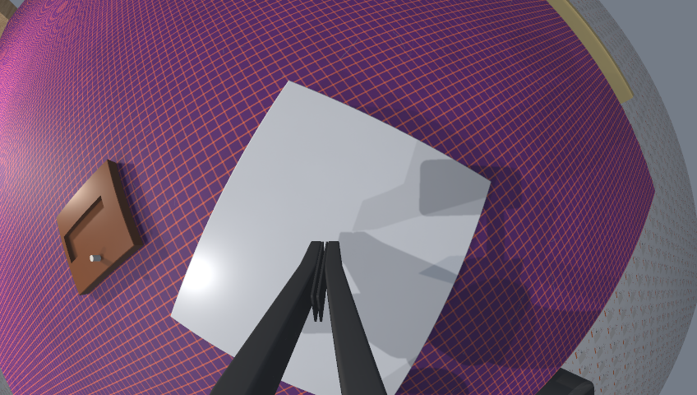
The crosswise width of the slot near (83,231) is 2.7 cm.
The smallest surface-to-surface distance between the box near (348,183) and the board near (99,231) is 5.9 cm.
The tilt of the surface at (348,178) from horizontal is 0°.
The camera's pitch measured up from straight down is 10°.
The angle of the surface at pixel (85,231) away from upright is 90°.
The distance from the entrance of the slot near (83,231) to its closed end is 0.6 cm.
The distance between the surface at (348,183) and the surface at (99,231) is 21.0 cm.
